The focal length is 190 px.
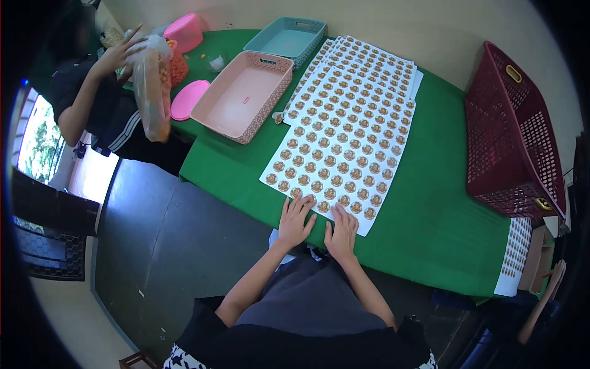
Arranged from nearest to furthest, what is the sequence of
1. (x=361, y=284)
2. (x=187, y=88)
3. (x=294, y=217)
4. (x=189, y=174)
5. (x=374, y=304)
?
(x=374, y=304), (x=361, y=284), (x=294, y=217), (x=189, y=174), (x=187, y=88)

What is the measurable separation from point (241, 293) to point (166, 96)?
2.387 ft

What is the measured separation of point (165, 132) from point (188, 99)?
17.3cm

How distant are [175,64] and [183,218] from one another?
3.903ft

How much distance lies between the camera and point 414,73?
22.25 inches

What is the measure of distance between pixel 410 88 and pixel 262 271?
74.3cm

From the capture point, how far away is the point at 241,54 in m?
0.56

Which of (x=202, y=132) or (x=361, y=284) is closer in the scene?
(x=361, y=284)

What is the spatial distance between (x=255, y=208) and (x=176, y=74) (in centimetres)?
74.3

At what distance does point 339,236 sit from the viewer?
41.6 centimetres

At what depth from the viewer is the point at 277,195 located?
49.8 centimetres

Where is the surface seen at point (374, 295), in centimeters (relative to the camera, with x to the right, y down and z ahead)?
(16.4, 25.8, 33.3)

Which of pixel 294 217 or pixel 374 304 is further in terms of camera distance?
pixel 294 217

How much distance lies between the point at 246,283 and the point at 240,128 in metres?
0.42

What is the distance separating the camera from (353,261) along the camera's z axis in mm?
394

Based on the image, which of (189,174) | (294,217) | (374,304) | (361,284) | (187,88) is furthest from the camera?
(187,88)

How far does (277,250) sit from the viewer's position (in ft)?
1.33

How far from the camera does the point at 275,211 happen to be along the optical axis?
0.49 metres

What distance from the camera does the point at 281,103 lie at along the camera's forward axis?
56.2cm

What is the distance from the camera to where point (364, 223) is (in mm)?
450

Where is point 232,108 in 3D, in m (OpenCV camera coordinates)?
(-0.225, -0.235, 0.572)

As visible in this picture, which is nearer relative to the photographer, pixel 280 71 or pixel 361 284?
pixel 361 284

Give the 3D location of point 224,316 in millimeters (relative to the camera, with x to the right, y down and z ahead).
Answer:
(-131, 242, 245)
